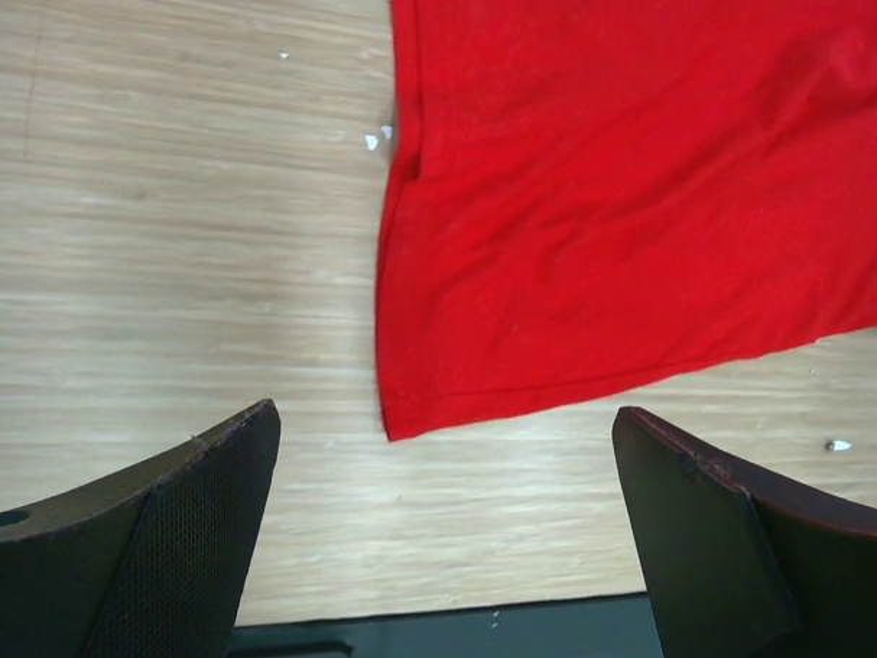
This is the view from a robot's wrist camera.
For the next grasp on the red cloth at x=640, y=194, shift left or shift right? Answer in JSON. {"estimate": "right"}
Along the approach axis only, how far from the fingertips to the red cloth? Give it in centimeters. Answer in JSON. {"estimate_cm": 20.6}
